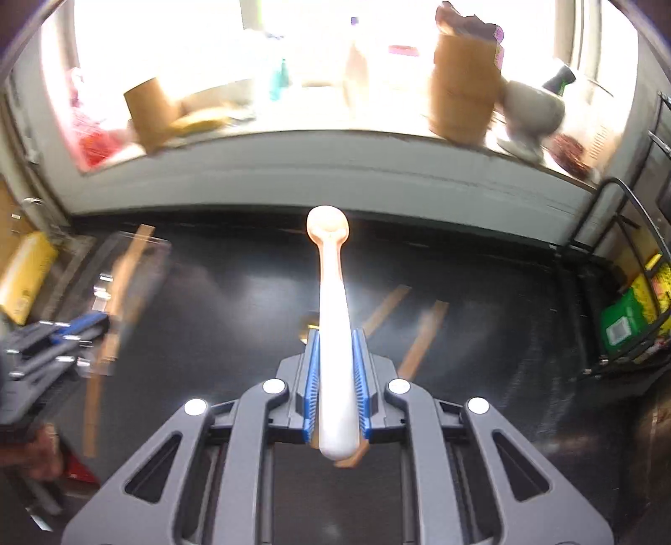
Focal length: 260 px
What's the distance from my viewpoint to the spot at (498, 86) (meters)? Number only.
0.189
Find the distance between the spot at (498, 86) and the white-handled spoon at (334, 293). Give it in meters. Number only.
0.295
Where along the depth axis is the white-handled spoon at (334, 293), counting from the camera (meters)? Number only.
0.136
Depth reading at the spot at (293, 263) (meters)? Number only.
0.374
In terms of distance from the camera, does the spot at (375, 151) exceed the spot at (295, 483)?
yes
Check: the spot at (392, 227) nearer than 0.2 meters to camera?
no
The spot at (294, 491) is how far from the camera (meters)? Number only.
0.190
